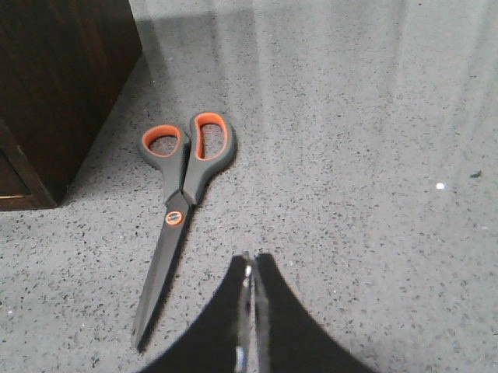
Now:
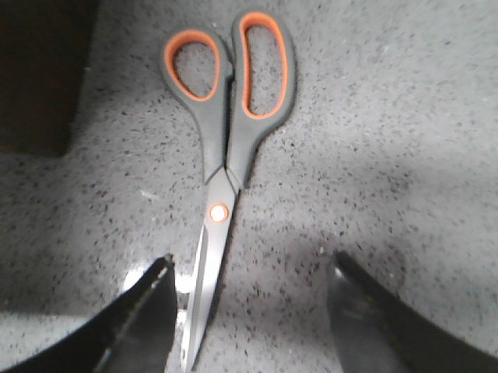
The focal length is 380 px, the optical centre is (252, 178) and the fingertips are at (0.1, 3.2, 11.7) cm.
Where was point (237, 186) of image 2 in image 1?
[190, 201]
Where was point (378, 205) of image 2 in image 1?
[306, 204]
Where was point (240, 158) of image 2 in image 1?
[193, 183]
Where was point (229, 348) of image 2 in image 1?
[180, 326]
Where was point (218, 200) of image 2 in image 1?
[174, 211]
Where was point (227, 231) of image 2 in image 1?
[181, 232]
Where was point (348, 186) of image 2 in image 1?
[281, 196]
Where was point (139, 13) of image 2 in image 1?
[128, 128]
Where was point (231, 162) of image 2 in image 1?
[186, 187]
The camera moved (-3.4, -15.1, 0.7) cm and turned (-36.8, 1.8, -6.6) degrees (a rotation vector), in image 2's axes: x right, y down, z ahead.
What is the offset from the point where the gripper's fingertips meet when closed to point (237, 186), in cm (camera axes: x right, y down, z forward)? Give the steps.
Same point in image 1: (190, 201)
Lens distortion: small
Corrected for the turn = (190, 201) rotated by (36.8, -1.8, 6.6) degrees = (177, -83)
Shift in y = -83 − 186 = -269 px
Pixels from centre = -83 − 178 = -261 px
Depth = (focal length × move down − pixels from centre × move ahead) ÷ shift = (380 × (-15.1) − (-261) × 0.7) ÷ (-269) = (-5738 − (-182.7)) ÷ (-269) = -5555.3 ÷ (-269) = 20.7 cm
Right of the camera = (x − centre x) × depth ÷ focal length = (237 − 252) × 20.7 ÷ 380 = -0.8 cm
Down from the camera = (y − centre y) × depth ÷ focal length = (186 − 178) × 20.7 ÷ 380 = 0.4 cm
From the fingertips = (right, down, depth) − fingertips = (-0.8, 0.4, 20.7) − (0.1, 3.2, 11.7) = (-0.9, -2.8, 9.0) cm
Between the fingers? no
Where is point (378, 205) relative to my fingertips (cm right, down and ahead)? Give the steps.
Same point in image 1: (306, 204)
Lens distortion: small
Corrected for the turn = (306, 204) rotated by (36.8, -1.8, 6.6) degrees = (314, -59)
Shift in y = -59 − 205 = -264 px
Pixels from centre = -59 − 178 = -237 px
Depth = (focal length × move down − pixels from centre × move ahead) ÷ shift = (380 × (-15.1) − (-237) × 0.7) ÷ (-264) = (-5738 − (-165.9)) ÷ (-264) = -5572.1 ÷ (-264) = 21.1 cm
Right of the camera = (x − centre x) × depth ÷ focal length = (378 − 252) × 21.1 ÷ 380 = 7.0 cm
Down from the camera = (y − centre y) × depth ÷ focal length = (205 − 178) × 21.1 ÷ 380 = 1.5 cm
From the fingertips = (right, down, depth) − fingertips = (7.0, 1.5, 21.1) − (0.1, 3.2, 11.7) = (6.9, -1.7, 9.4) cm
Between the fingers? no
